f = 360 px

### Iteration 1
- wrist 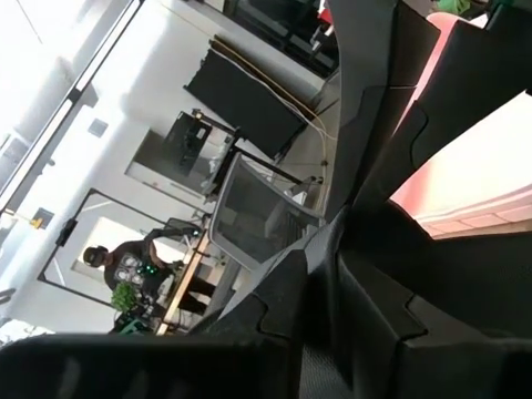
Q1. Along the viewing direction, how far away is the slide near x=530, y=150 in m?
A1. About 0.17m.


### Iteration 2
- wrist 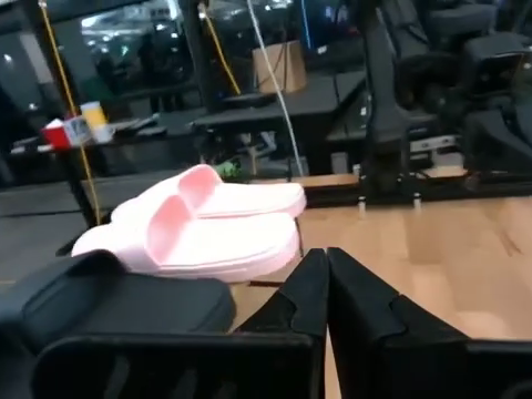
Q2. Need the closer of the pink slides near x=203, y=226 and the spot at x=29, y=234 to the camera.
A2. The pink slides near x=203, y=226.

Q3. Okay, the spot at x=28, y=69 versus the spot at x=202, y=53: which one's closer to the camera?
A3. The spot at x=202, y=53.

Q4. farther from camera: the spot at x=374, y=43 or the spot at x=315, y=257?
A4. The spot at x=374, y=43.

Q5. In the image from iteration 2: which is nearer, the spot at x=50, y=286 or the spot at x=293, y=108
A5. The spot at x=50, y=286.

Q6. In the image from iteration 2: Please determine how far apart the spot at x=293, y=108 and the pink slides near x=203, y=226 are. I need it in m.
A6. About 0.78m.

